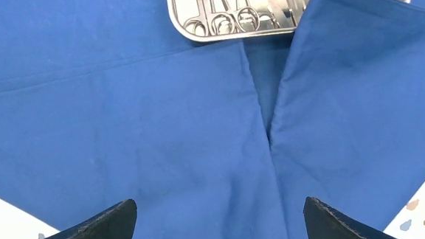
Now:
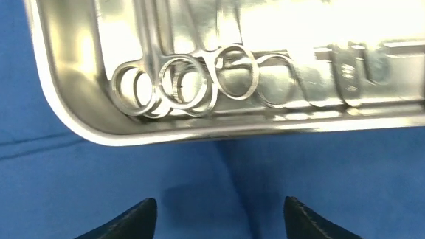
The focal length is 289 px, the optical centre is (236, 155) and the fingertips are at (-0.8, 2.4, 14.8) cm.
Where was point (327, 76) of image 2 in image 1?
[290, 22]
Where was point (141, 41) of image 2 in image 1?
[199, 7]
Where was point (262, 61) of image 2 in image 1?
[260, 15]
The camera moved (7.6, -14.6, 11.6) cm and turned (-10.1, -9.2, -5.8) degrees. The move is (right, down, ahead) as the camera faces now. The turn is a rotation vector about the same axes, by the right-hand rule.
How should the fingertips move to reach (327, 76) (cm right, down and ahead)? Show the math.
Same point in image 1: (290, 22)
Lens distortion: small
Without the rotation = (290, 22) rotated by (10.1, 9.2, 5.8) degrees = (367, -45)
Shift in y = -45 - 76 = -121 px
Pixels from centre = -45 - 155 = -200 px
Depth = (focal length * move down - pixels from centre * move ahead) / shift = (289 * (-14.6) - (-200) * 11.6) / (-121) = (-4219.4 - (-2320)) / (-121) = -1899.4 / (-121) = 15.7 cm
Right of the camera = (x - centre x) * depth / focal length = (327 - 236) * 15.7 / 289 = 4.9 cm
Down from the camera = (y - centre y) * depth / focal length = (76 - 155) * 15.7 / 289 = -4.3 cm
Offset = (right, down, depth) - fingertips = (4.9, -4.3, 15.7) - (-0.8, 2.4, 14.8) = (5.7, -6.7, 0.9) cm
Between the fingers? no
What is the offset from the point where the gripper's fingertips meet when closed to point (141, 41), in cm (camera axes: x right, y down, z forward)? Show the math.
Same point in image 1: (199, 7)
Lens distortion: small
Without the rotation = (199, 7) rotated by (10.1, 9.2, 5.8) degrees = (264, -65)
Shift in x = 264 - 141 = 123 px
Pixels from centre = 264 - 236 = 28 px
Depth = (focal length * move right - pixels from centre * move ahead) / shift = (289 * 7.6 - 28 * 11.6) / 123 = (2196.4 - 324.8) / 123 = 1871.6 / 123 = 15.2 cm
Right of the camera = (x - centre x) * depth / focal length = (141 - 236) * 15.2 / 289 = -5.0 cm
Down from the camera = (y - centre y) * depth / focal length = (41 - 155) * 15.2 / 289 = -6.0 cm
Offset = (right, down, depth) - fingertips = (-5.0, -6.0, 15.2) - (-0.8, 2.4, 14.8) = (-4.2, -8.4, 0.4) cm
Between the fingers? no
